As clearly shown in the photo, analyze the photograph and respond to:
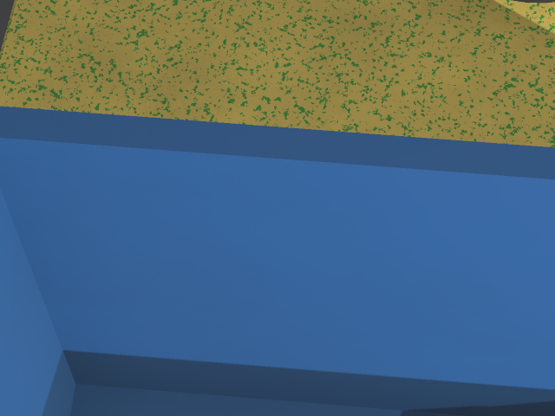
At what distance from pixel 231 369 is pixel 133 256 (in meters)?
0.111

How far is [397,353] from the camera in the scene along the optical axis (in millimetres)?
497

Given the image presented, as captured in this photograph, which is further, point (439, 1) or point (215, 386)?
point (439, 1)

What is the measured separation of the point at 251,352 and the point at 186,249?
0.314 ft

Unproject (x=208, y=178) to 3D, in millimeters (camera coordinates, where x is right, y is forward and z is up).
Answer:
(-22, 383, 10)

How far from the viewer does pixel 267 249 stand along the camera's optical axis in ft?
1.390

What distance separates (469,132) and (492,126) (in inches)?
0.51

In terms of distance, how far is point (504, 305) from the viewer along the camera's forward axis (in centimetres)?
44.8

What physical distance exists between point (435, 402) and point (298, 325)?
0.099 m

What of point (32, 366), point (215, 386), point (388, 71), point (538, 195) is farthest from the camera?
point (388, 71)

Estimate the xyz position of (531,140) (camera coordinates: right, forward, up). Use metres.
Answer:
(0.135, 0.634, 0.036)

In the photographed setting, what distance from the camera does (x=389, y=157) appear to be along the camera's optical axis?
0.370 m

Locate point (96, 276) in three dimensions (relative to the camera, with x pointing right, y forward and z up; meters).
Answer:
(-0.069, 0.456, -0.026)

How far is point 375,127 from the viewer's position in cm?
63.7

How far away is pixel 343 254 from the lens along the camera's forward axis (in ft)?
1.386

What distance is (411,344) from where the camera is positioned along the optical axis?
48.8 cm

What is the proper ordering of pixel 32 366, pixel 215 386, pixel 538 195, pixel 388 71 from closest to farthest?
pixel 538 195 → pixel 32 366 → pixel 215 386 → pixel 388 71

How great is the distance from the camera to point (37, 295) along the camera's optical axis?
0.469 meters

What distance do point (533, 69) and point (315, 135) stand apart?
315mm

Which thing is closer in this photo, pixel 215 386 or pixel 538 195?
pixel 538 195

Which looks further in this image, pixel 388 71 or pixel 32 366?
pixel 388 71

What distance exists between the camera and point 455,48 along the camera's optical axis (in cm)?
66.3

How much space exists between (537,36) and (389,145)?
0.324 m
